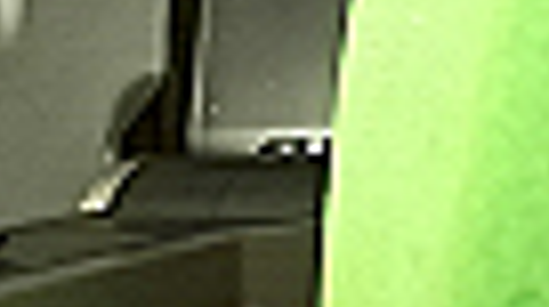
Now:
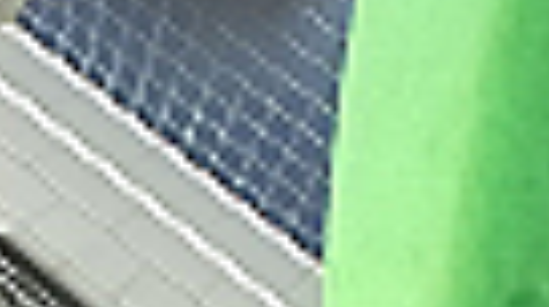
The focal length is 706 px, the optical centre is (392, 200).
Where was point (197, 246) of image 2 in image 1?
out of view
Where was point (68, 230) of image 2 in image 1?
out of view
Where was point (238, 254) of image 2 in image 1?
out of view
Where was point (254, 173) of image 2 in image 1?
out of view
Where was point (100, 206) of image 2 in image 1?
out of view
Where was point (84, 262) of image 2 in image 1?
out of view
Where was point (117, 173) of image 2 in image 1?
out of view
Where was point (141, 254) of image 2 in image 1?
out of view
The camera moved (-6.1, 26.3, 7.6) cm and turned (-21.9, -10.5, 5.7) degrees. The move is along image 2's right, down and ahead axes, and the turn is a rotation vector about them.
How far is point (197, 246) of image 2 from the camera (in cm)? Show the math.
In image 1: out of view, so can't triangulate
Depth by eye ≈ 105.6 cm
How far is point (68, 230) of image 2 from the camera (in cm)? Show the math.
In image 1: out of view, so can't triangulate
Depth by eye ≈ 99.6 cm
